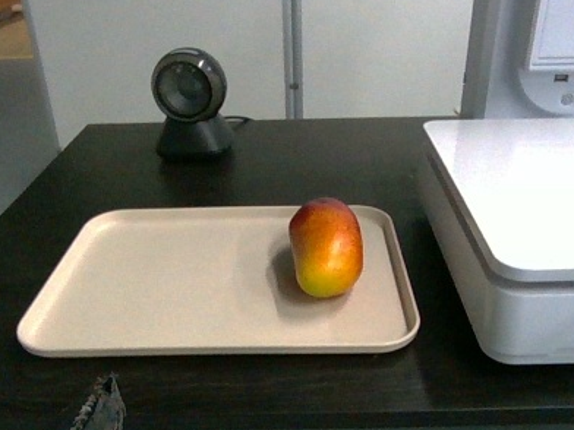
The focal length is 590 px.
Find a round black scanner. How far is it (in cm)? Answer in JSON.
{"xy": [191, 100], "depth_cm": 72.7}
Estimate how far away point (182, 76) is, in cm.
71.4
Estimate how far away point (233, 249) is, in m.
0.549
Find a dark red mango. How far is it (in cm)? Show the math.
Position in the image: (325, 247)
Opposite edges: (291, 253), (362, 242)
Size in the image = sqrt((362 - 291)^2 + (253 - 242)^2) = 72 px
Physical size ≈ 5.7 cm
Depth = focal length * physical size / size in the image = 590 * 5.7 / 72 = 46.7 cm
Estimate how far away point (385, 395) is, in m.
0.388
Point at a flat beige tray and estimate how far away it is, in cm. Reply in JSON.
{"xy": [172, 285], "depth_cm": 50.1}
